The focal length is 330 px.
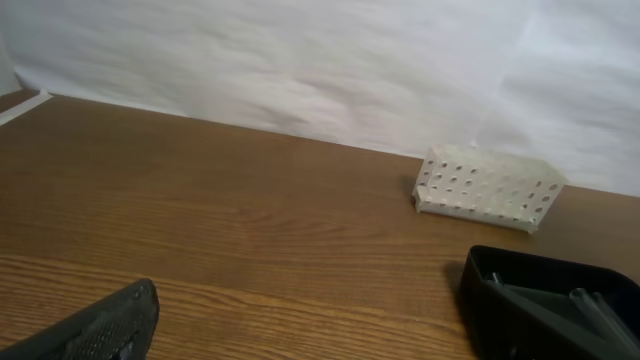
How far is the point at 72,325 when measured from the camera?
6.9cm

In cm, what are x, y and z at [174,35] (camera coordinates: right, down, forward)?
(-24.2, -25.4, 56.3)

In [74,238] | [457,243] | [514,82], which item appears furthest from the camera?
[514,82]

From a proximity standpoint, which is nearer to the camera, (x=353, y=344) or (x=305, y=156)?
(x=353, y=344)

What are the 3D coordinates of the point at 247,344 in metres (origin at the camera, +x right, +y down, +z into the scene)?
(-0.054, 0.134, 0.263)

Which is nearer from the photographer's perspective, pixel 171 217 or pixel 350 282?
pixel 350 282

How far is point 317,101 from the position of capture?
23.93 inches

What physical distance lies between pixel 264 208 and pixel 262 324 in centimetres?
17.0

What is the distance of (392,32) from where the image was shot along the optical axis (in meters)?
0.541

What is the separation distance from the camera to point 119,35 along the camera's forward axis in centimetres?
57.0

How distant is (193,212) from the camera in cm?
39.6

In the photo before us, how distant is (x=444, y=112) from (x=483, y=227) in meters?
0.236

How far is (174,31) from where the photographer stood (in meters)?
0.559

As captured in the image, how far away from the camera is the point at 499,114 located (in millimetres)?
597

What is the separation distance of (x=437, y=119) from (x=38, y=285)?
0.613 meters

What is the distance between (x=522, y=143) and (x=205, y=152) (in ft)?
1.925

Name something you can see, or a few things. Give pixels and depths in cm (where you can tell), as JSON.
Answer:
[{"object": "black tray", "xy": [480, 299]}, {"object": "white wall", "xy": [299, 60], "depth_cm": 57.3}, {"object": "white perforated rack", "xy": [491, 187], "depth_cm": 46.1}]

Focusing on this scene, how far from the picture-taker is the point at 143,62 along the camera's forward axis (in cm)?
59.0
